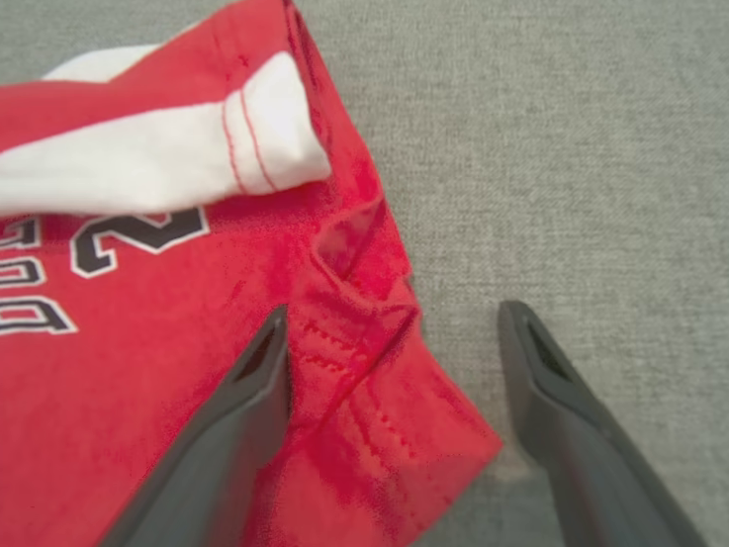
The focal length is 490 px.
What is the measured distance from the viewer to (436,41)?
0.146 m

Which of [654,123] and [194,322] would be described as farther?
[654,123]

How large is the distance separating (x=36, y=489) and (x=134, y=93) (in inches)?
3.19

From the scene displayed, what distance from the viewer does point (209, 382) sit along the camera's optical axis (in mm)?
95

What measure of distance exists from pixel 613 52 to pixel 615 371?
96 mm

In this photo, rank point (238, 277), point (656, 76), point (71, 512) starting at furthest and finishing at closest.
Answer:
point (656, 76), point (238, 277), point (71, 512)

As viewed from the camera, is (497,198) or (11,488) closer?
(11,488)

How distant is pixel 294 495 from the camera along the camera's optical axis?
3.39 inches

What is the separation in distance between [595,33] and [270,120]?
0.352 feet

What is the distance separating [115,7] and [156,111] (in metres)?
0.102

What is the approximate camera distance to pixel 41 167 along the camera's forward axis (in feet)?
0.339

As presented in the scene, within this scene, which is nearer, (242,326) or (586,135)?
(242,326)

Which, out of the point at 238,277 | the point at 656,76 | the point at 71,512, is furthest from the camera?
the point at 656,76

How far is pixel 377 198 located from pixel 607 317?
5.5cm

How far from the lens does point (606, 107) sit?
0.416 ft

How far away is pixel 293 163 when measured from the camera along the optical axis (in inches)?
3.80

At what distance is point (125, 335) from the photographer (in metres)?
0.100

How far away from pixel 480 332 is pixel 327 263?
0.115 ft

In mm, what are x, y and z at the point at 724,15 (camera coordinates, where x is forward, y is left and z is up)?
(142, -110, 79)

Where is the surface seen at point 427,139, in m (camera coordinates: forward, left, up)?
(0.127, -0.017, 0.035)

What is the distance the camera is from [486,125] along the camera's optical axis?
0.127 m

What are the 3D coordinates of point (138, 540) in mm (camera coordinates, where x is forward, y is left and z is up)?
(59, 28, -33)

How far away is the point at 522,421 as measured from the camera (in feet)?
0.280
